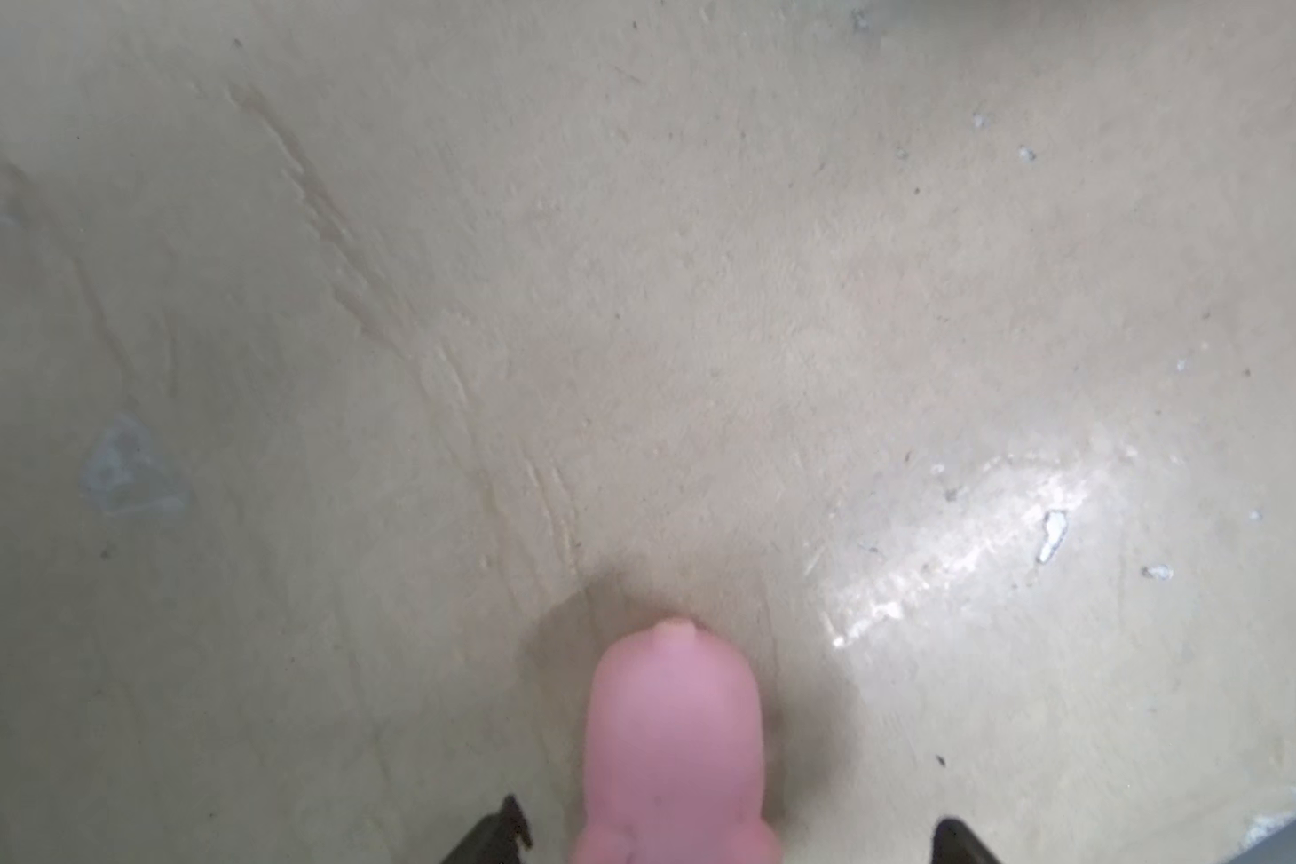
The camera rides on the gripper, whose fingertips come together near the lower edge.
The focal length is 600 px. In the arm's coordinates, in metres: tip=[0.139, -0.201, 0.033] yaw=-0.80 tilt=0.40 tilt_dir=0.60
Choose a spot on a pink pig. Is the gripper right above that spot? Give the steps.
Pink pig: at (674, 837)
Where the gripper would land: (720, 856)
Error right in the picture ≈ -0.008 m
Error up in the picture ≈ 0.003 m
Picture right, in the arm's axes = (cos(yaw), sin(yaw)) = (cos(-0.80), sin(-0.80)) = (0.697, -0.717)
Picture up, in the arm's axes = (-sin(yaw), cos(yaw)) = (0.717, 0.697)
Move = error right × picture right + error up × picture up = -0.008 × (0.697, -0.717) + 0.003 × (0.717, 0.697) = (-0.003, 0.008) m
Goal = tip + move = (0.139, -0.201) + (-0.003, 0.008) = (0.136, -0.193) m
Length of the move = √((-0.003)² + 0.008²) = 0.009 m
Lined up (within 0.02 m)? 0.009 < 0.02, so yes
